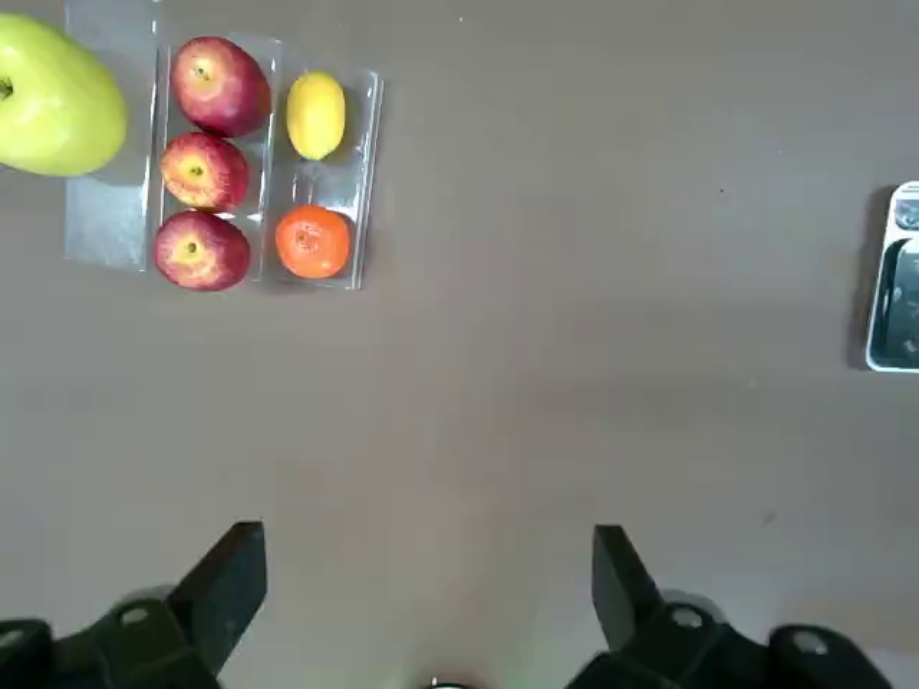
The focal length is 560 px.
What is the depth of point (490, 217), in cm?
62.4
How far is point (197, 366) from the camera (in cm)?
66.9
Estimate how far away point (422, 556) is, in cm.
69.9
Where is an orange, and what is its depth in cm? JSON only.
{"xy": [310, 236], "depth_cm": 55.9}
